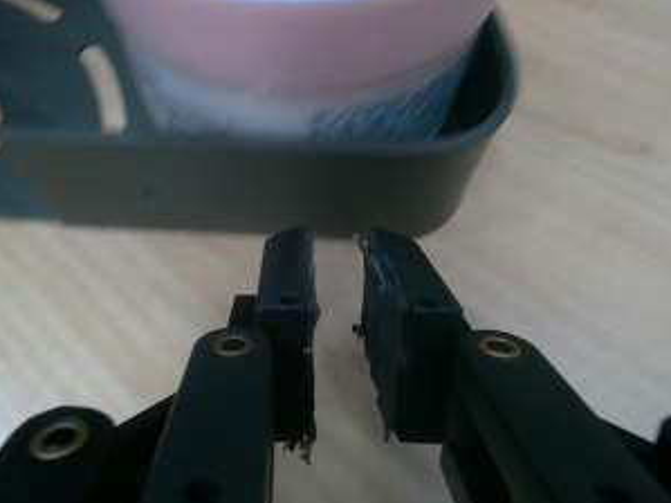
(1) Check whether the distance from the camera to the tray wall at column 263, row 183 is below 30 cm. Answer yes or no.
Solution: yes
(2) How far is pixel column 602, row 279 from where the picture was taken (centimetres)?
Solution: 14.2 cm
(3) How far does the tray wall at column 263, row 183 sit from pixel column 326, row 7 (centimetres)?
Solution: 4.5 cm
